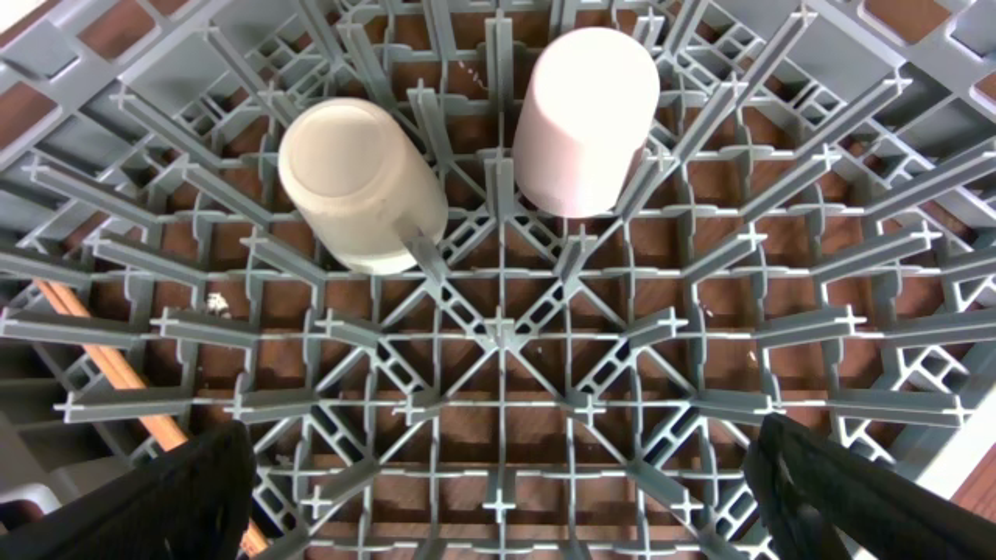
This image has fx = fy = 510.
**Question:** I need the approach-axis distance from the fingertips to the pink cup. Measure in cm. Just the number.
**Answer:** 16.0

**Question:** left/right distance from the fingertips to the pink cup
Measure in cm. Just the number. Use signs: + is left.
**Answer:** -4.1

